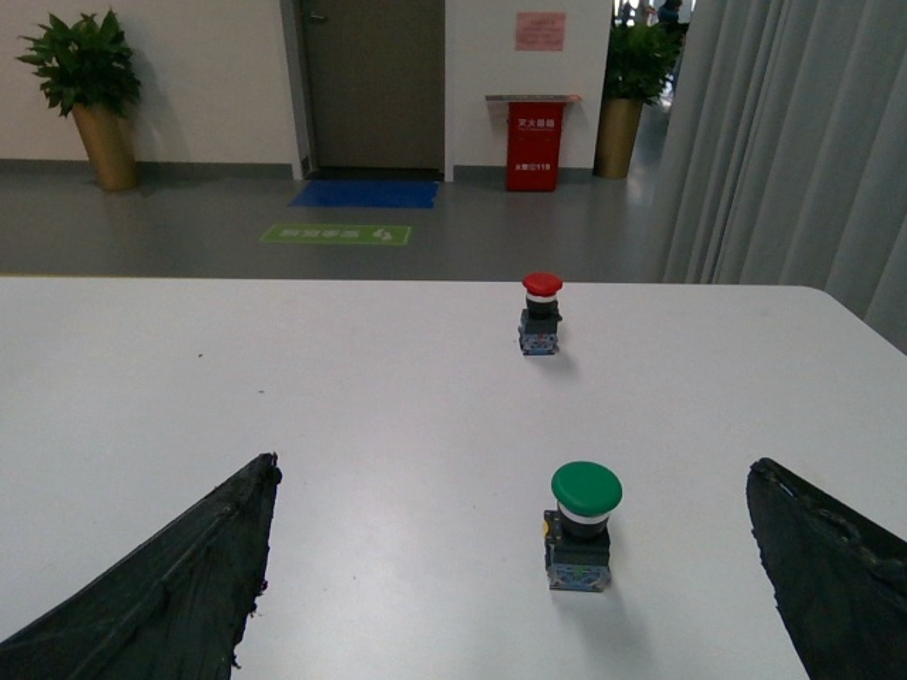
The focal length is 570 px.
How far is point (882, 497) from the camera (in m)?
0.400
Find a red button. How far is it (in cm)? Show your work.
Position in the image: (543, 284)
Endpoints: (523, 284), (561, 284)
Size in the image = 561 - 523 = 38 px
True size ≈ 3.6 cm
Distance = focal length × true size / size in the image = 570 × 3.6 / 38 = 54.0 cm
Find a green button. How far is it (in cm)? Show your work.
Position in the image: (587, 488)
Endpoints: (551, 489), (621, 489)
Size in the image = 621 - 551 = 70 px
True size ≈ 3.6 cm
Distance = focal length × true size / size in the image = 570 × 3.6 / 70 = 29.3 cm
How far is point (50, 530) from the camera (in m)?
0.371
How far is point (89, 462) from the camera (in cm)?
42.7
